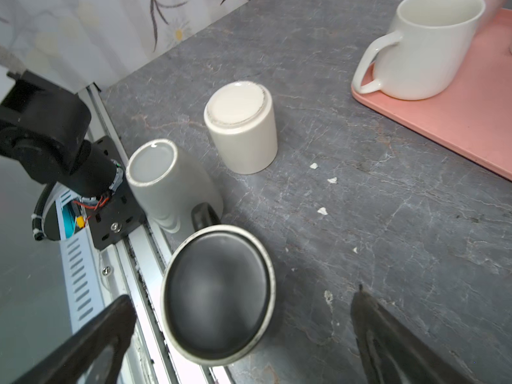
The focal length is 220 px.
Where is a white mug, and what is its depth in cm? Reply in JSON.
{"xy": [422, 50], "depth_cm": 24.6}
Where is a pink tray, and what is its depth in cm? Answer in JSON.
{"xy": [484, 117], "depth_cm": 26.3}
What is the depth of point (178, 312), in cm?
14.2
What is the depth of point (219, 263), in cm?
15.2
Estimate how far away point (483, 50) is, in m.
0.315
